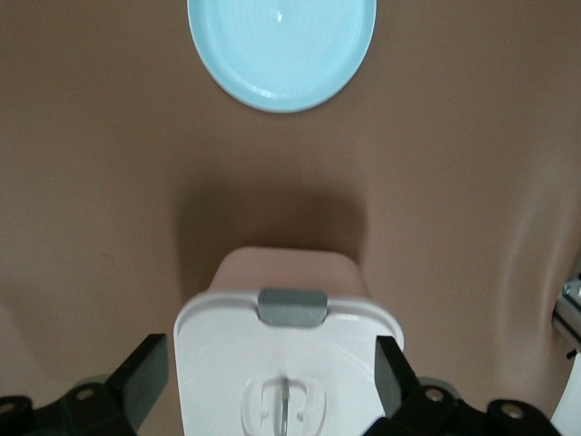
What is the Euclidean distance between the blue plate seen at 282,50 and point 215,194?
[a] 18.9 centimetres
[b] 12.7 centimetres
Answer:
[a]
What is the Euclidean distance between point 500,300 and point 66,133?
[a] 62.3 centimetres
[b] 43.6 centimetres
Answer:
[a]
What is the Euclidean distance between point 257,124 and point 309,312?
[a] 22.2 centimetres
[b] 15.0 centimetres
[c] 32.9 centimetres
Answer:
[a]
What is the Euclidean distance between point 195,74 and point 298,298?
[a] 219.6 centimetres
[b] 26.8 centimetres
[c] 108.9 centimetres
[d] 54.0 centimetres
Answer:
[b]
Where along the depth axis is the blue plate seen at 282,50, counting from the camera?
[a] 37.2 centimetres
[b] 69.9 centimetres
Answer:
[a]
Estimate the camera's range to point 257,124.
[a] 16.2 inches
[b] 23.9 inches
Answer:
[a]
